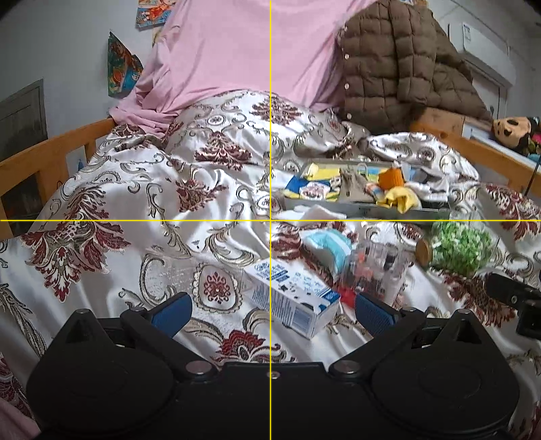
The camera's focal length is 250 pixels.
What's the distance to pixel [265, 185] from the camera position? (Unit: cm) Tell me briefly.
68.1cm from the camera.
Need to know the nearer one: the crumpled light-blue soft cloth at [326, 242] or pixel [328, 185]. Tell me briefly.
Looks like the crumpled light-blue soft cloth at [326, 242].
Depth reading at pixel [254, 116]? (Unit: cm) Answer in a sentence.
I'd estimate 75.5cm.
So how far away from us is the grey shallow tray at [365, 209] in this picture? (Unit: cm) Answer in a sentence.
That's 48.2cm.
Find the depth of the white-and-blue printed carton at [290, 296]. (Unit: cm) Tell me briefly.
Roughly 27.2cm from the viewpoint.
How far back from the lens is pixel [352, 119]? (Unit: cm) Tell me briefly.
Roughly 95.0cm from the viewpoint.
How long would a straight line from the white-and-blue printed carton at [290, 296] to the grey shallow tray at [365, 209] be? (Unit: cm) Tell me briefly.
Roughly 29.1cm in a straight line.
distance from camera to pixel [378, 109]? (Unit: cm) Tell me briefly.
Close to 83.9cm.
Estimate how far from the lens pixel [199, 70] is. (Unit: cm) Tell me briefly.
Somewhere near 90.1cm.
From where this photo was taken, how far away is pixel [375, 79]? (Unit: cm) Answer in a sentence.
It's 82.1cm away.
